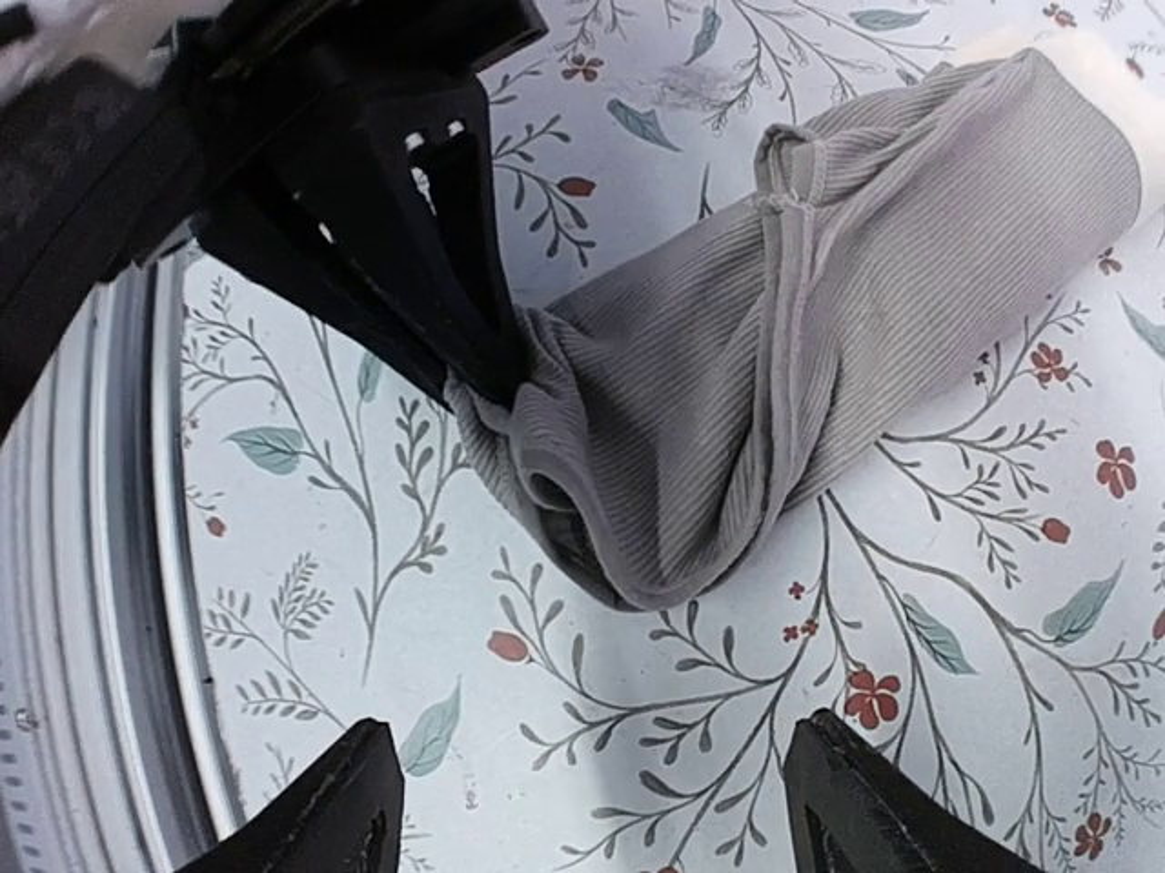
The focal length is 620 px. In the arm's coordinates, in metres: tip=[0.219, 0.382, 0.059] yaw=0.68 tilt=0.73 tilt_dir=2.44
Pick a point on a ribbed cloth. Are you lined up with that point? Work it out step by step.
Ribbed cloth: at (710, 382)
Going straight down, the gripper lands at: (627, 700)
Error right in the image ≈ 0.023 m
Error up in the image ≈ 0.073 m
Image right, in the arm's axes = (cos(yaw), sin(yaw)) = (cos(0.68), sin(0.68)) = (0.778, 0.629)
Image up, in the arm's axes = (-sin(yaw), cos(yaw)) = (-0.629, 0.778)
Move = error right × image right + error up × image up = 0.023 × (0.778, 0.629) + 0.073 × (-0.629, 0.778) = (-0.028, 0.071) m
Goal = tip + move = (0.219, 0.382) + (-0.028, 0.071) = (0.191, 0.453) m
Length of the move = √((-0.028)² + 0.071²) = 0.076 m
Lined up (within 0.02 m)? 0.076 ≥ 0.02, so no
